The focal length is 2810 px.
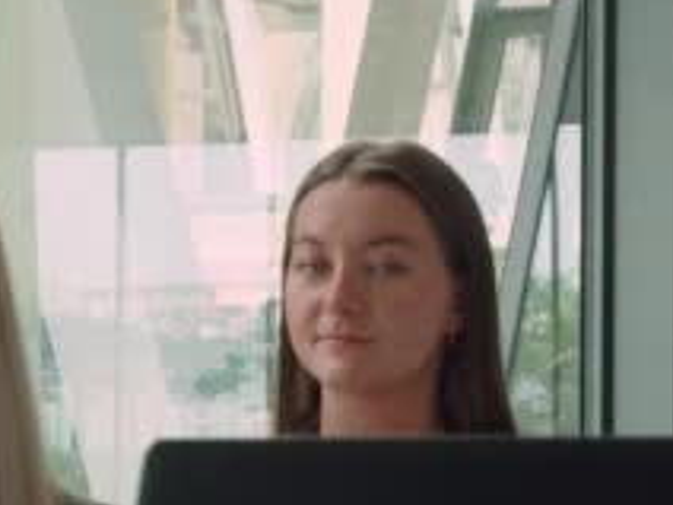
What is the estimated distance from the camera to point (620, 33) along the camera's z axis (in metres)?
4.76

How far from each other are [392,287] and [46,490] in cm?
59

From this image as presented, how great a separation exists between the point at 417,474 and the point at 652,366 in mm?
3299

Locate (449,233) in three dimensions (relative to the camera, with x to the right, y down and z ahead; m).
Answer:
(0.12, -0.02, 2.90)

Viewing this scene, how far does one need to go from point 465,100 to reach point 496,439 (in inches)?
116

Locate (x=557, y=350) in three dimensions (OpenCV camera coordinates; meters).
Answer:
(0.37, 0.16, 4.68)

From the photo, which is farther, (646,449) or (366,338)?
(366,338)

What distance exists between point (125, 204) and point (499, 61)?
0.96 metres

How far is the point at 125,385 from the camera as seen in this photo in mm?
3772

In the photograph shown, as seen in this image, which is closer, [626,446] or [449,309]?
[626,446]

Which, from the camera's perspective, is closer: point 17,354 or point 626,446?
point 626,446

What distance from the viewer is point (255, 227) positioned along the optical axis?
3.99 metres

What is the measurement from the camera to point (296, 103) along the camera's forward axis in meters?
4.10

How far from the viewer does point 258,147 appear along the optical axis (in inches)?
158

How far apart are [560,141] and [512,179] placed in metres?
0.16

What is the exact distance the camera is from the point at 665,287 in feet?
15.5

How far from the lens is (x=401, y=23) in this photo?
171 inches

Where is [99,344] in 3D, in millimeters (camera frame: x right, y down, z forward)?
(-312, 122, 3745)

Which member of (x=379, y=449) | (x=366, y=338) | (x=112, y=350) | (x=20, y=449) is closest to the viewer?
(x=379, y=449)

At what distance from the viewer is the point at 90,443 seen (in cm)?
373

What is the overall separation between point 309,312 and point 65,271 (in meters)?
0.92

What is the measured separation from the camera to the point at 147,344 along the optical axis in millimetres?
3814

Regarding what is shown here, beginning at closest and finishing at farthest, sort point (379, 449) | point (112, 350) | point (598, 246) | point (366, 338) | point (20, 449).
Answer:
1. point (379, 449)
2. point (20, 449)
3. point (366, 338)
4. point (112, 350)
5. point (598, 246)
